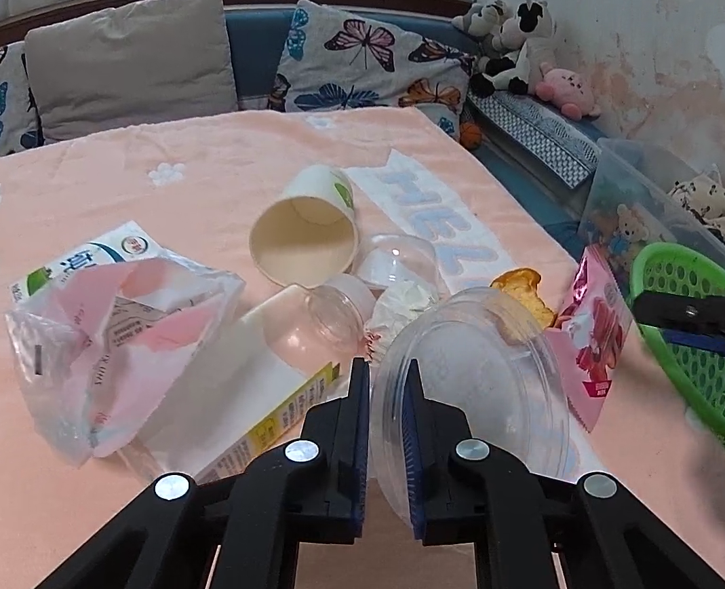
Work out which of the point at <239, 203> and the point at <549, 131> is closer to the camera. point at <239, 203>
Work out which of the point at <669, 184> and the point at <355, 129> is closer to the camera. point at <355, 129>
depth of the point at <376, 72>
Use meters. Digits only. 1.067
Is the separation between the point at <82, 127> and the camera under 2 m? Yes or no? yes
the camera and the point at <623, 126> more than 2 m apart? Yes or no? no
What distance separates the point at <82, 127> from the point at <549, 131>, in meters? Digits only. 1.297
